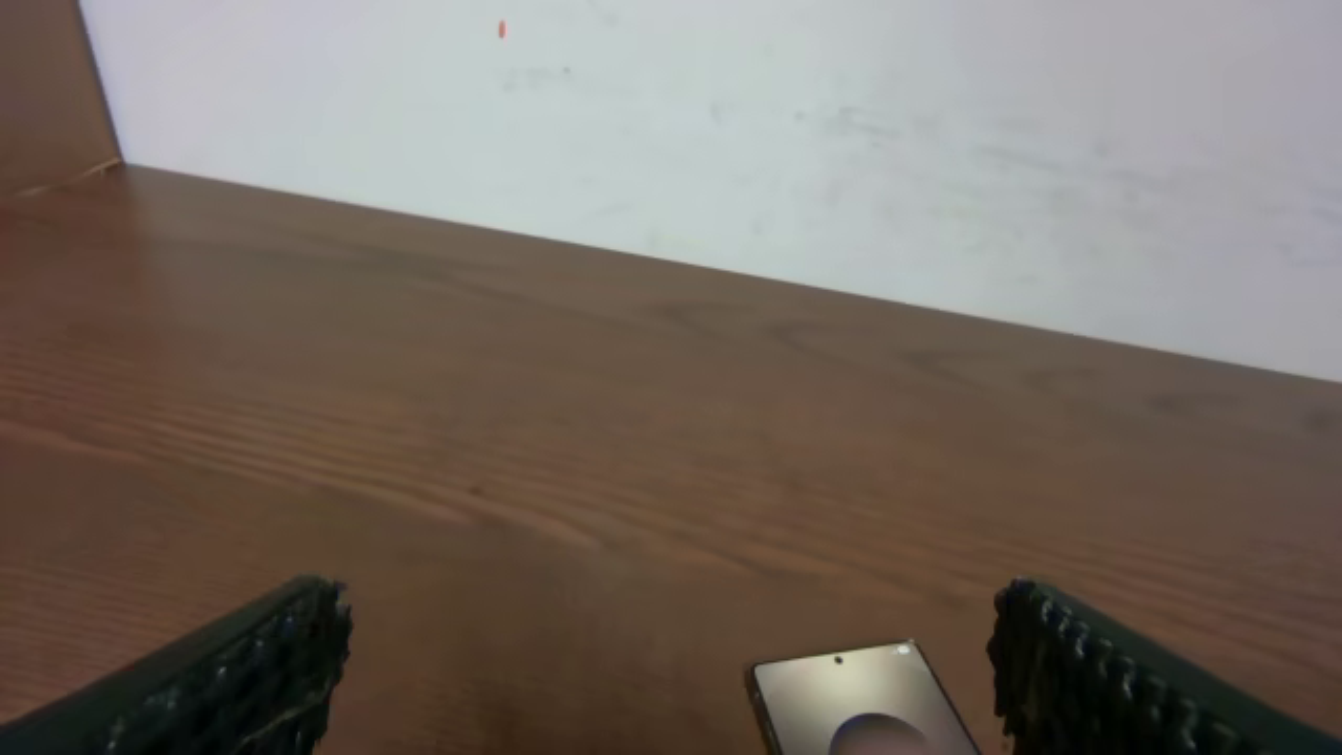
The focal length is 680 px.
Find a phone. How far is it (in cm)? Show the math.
Location: (854, 701)
Edges: (751, 697), (946, 697)
Apparent size = 946 - 751 = 195 px
Actual size ≈ 7.8 cm
Depth = focal length * actual size / apparent size = 680 * 7.8 / 195 = 27.2 cm
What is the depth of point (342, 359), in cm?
41.9
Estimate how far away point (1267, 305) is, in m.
0.594
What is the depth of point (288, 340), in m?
0.428
